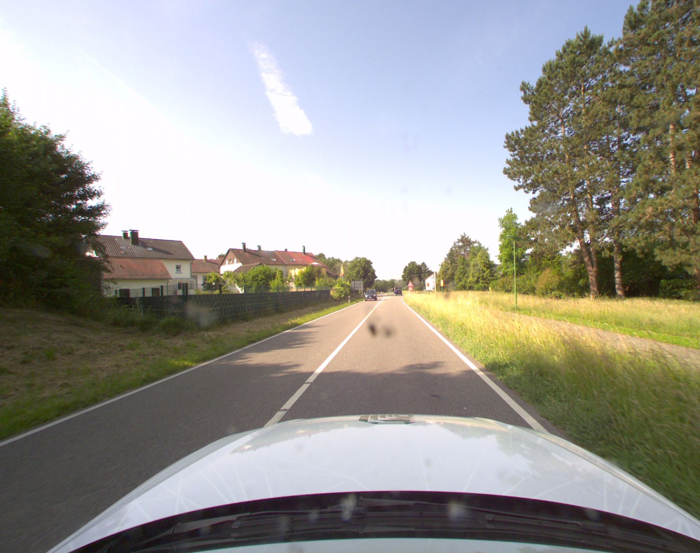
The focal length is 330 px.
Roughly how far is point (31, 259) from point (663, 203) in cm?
2794

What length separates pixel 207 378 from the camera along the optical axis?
6704 millimetres

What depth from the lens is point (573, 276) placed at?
3296cm

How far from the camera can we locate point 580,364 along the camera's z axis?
3.73m

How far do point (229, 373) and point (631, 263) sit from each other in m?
34.8

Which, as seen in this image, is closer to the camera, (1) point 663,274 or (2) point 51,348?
(2) point 51,348

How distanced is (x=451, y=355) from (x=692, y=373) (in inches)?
191

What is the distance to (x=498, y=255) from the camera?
7377 cm

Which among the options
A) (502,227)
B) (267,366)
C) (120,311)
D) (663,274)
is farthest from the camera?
(502,227)

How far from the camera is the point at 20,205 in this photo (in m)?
10.5

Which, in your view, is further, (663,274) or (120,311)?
(663,274)

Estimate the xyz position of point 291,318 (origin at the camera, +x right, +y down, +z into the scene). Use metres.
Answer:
(-3.53, 2.61, 21.41)

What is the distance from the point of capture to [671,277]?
94.3ft

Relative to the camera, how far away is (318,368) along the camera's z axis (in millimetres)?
6781

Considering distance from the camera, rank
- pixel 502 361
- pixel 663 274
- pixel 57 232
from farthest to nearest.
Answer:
pixel 663 274 → pixel 57 232 → pixel 502 361

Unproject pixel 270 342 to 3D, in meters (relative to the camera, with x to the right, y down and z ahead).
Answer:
(-2.58, 2.19, 11.47)

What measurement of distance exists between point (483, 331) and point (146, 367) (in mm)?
7924

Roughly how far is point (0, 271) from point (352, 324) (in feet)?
37.3

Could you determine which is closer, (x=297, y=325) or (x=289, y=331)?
(x=289, y=331)

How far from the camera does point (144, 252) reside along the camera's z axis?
56246 mm

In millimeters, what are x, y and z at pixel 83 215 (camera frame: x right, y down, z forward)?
(-10699, -2423, 14872)

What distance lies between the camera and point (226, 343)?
37.5ft

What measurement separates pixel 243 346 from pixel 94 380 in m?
4.35
